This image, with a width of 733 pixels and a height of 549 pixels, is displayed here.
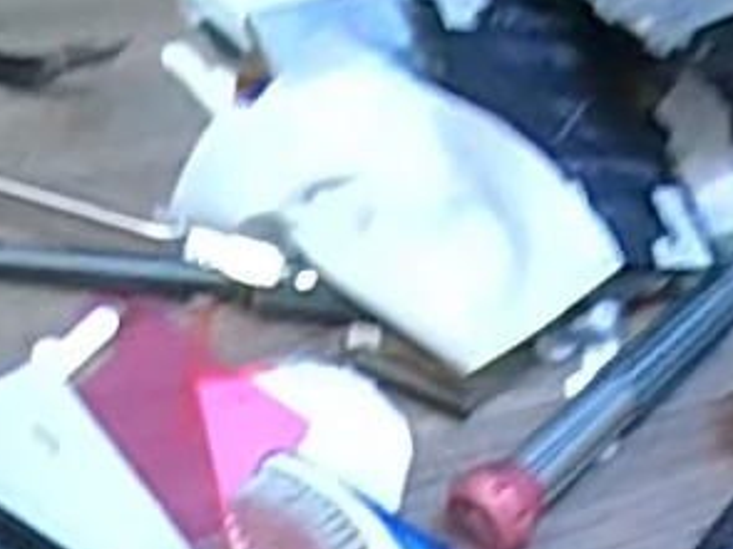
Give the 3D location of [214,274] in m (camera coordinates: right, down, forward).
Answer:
(-0.032, 0.000, 0.334)

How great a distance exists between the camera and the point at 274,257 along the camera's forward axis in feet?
1.086

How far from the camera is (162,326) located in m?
0.335

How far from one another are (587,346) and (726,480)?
0.129ft

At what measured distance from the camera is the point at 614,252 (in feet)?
1.082

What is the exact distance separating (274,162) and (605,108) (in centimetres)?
7.7

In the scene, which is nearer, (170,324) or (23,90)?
(170,324)

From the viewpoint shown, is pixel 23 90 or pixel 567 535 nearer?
pixel 567 535

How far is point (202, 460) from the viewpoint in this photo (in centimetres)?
31.4

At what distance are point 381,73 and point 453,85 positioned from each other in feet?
0.055

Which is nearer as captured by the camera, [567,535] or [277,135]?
[567,535]

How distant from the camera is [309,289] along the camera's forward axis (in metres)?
0.332

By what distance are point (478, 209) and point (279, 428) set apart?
2.44 inches

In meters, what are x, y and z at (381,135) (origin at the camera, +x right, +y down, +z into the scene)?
(0.003, -0.030, 0.347)

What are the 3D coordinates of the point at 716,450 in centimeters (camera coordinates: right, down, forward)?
(7.1, 3.6, 33.3)

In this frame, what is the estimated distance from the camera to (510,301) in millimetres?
324

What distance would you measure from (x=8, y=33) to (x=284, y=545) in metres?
0.167

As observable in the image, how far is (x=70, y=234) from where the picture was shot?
1.115ft

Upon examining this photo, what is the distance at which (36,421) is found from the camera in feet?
1.015

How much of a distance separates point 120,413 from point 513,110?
0.347 ft

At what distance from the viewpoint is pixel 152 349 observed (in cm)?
33.1
